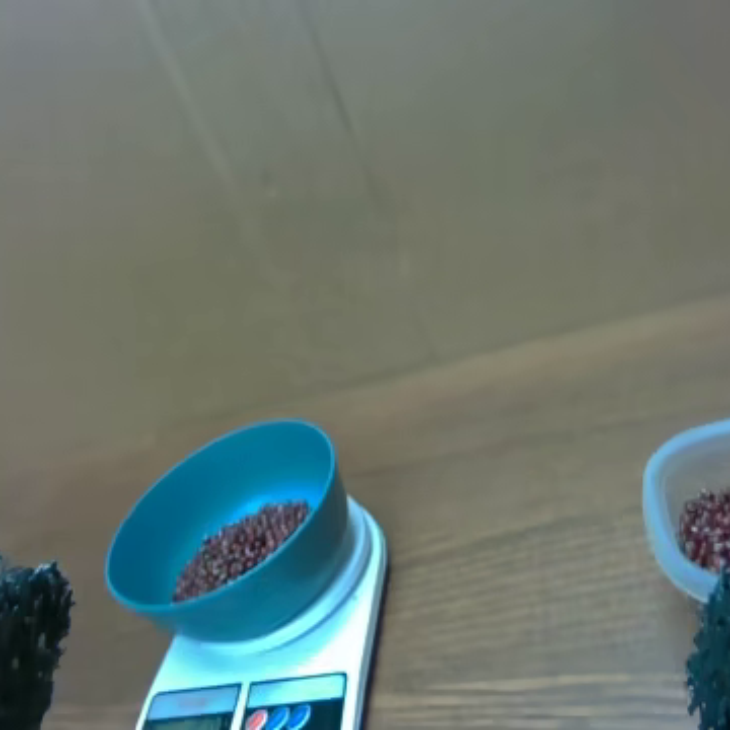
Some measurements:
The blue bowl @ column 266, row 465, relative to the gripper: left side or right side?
left
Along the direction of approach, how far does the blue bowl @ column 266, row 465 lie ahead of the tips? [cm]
roughly 35.9 cm
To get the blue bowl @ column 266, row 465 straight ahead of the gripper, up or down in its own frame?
down
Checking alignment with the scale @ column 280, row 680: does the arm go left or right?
left
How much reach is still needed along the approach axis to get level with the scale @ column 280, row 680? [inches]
roughly 8.3 in
